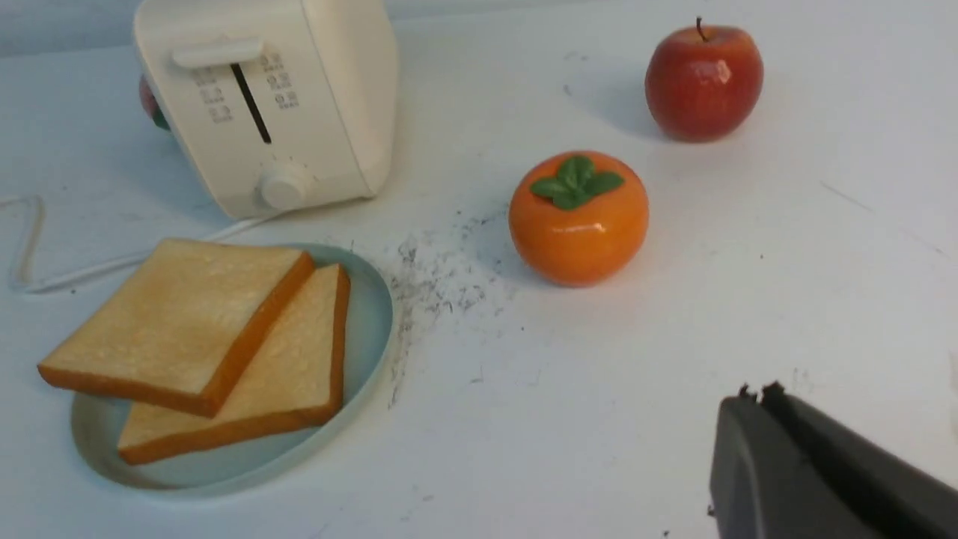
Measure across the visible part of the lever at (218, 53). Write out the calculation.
Real size ≈ 5.6 cm
Endpoints: (171, 59), (262, 48)
Apparent size = √((262 − 171)² + (59 − 48)²) = 92 px
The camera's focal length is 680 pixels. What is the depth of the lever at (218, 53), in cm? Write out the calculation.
Distance = focal length × real size / apparent size = 680 × 5.6 / 92 = 41.4 cm
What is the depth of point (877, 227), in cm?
39.9
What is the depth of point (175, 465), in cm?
36.0
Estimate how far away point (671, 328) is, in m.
0.370
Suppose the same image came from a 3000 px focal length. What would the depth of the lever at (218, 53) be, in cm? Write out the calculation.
Distance = focal length × real size / apparent size = 3000 × 5.6 / 92 = 182.6 cm
